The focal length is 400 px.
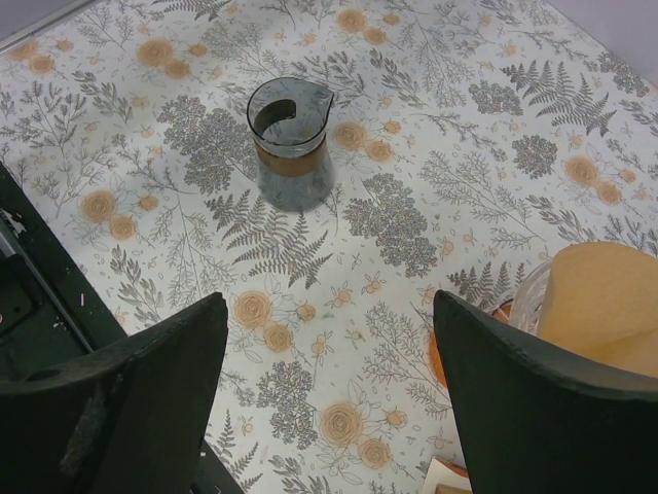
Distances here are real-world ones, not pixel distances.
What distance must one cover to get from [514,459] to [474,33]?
0.598m

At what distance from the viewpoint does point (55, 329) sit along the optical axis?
0.413 m

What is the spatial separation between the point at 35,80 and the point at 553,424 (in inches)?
25.47

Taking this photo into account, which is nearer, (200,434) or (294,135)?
(200,434)

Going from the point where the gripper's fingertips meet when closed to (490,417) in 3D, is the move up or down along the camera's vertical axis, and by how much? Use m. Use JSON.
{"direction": "down", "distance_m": 0.021}

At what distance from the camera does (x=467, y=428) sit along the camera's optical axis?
0.115 meters

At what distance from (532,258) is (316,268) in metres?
0.245

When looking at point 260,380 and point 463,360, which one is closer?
point 463,360

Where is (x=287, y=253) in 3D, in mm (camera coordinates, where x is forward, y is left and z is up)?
(447, 51, -3)

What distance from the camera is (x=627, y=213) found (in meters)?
0.476

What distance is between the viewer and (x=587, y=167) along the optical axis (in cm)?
49.3

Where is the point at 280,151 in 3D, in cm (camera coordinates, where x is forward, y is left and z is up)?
(35.7, 4.7, 8.8)

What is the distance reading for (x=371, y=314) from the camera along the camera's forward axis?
0.430 m

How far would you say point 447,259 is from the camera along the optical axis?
17.75 inches

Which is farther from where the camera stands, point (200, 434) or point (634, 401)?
point (200, 434)

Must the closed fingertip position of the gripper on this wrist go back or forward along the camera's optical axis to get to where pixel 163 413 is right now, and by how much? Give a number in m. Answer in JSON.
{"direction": "back", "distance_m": 0.055}

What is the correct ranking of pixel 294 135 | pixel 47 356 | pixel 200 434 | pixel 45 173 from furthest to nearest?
pixel 45 173, pixel 47 356, pixel 294 135, pixel 200 434

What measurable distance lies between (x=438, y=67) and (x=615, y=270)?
0.390 metres

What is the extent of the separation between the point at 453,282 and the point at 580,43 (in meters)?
0.398

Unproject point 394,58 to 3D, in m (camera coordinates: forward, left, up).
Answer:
(0.531, -0.081, 0.256)

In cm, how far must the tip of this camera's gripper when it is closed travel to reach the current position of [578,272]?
16.1

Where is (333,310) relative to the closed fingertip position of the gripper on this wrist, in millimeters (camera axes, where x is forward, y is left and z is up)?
(281, -2, -43)

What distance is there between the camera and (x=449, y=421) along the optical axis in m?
0.401

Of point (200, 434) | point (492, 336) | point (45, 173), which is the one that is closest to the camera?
point (492, 336)

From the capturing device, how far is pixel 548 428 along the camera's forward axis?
2.78 inches

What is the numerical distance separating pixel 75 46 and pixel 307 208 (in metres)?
0.380

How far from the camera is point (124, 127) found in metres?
0.487
